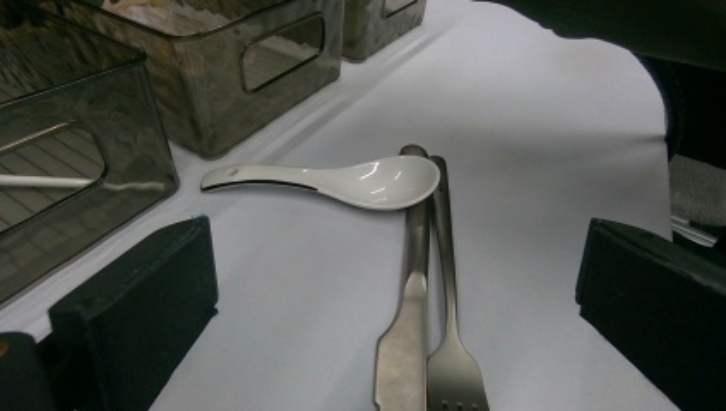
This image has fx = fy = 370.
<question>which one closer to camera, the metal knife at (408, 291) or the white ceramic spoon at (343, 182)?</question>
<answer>metal knife</answer>
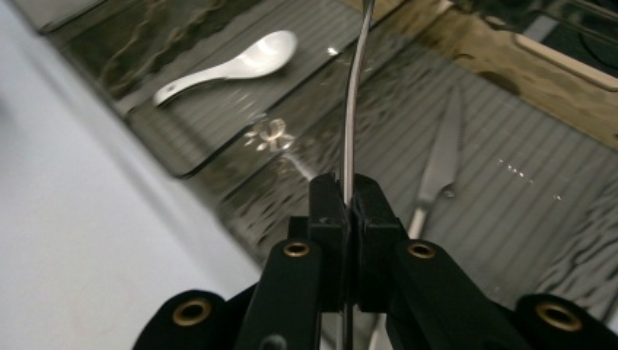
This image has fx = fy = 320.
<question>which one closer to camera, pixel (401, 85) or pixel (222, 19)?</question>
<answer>pixel (401, 85)</answer>
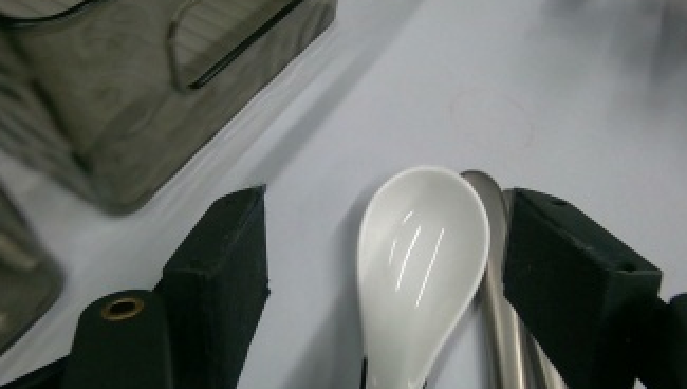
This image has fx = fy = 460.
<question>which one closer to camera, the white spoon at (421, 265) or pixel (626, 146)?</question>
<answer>white spoon at (421, 265)</answer>
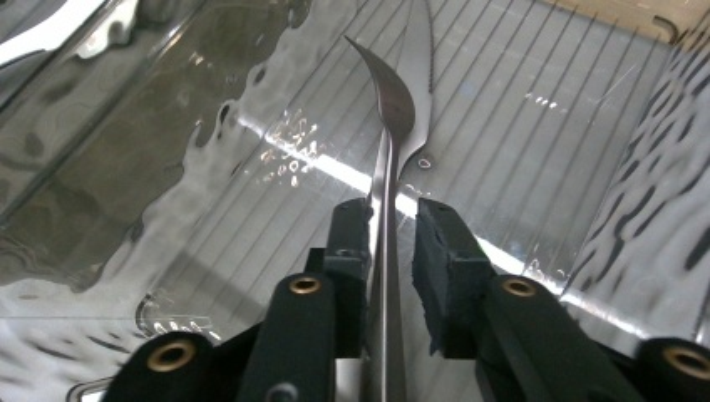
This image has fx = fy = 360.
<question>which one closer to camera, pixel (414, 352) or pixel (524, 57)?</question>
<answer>pixel (414, 352)</answer>
